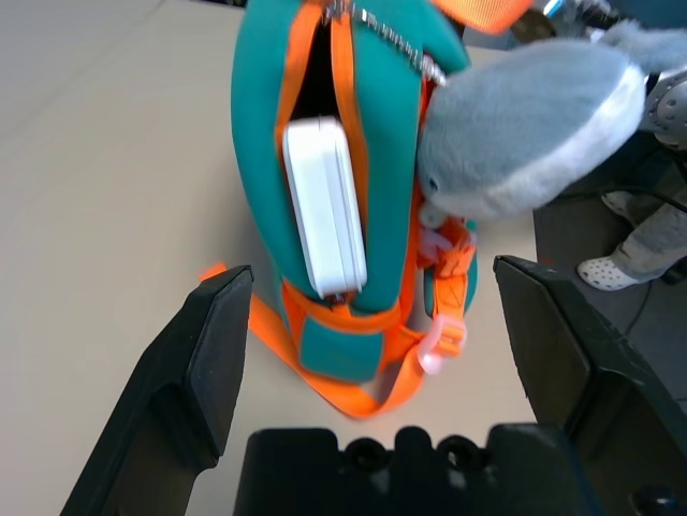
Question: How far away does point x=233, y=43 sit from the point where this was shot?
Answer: 61.5 centimetres

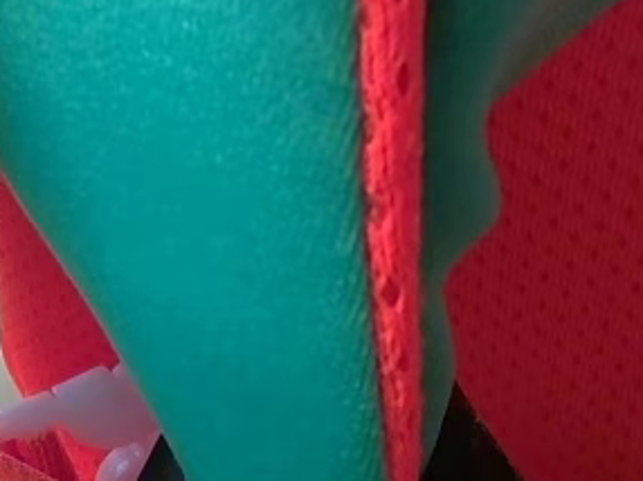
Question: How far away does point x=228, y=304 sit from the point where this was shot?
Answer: 6.3 centimetres

